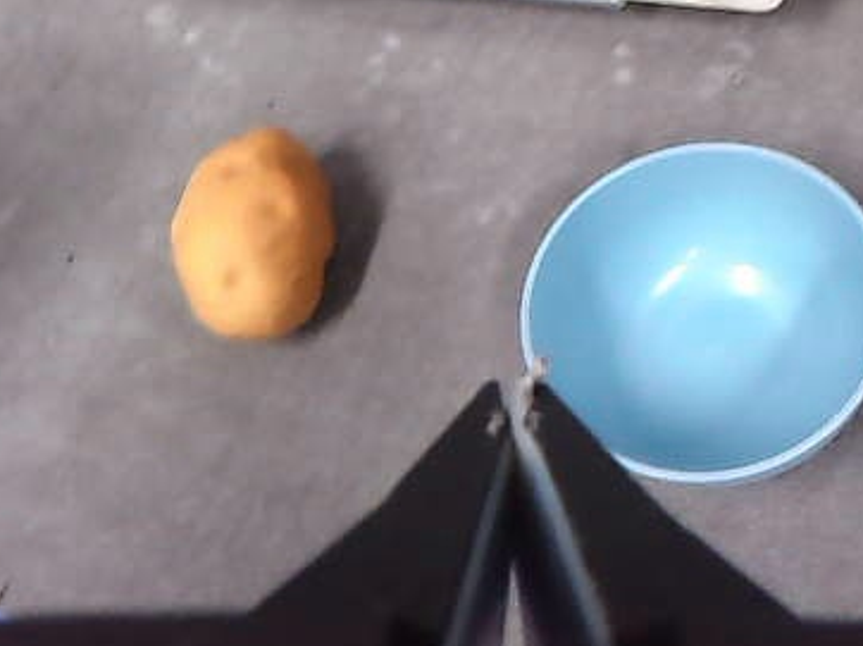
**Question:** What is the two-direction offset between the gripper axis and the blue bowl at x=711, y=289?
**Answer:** Right 3 inches; down 4 inches.

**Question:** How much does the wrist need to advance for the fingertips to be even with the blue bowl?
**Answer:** 10 inches.

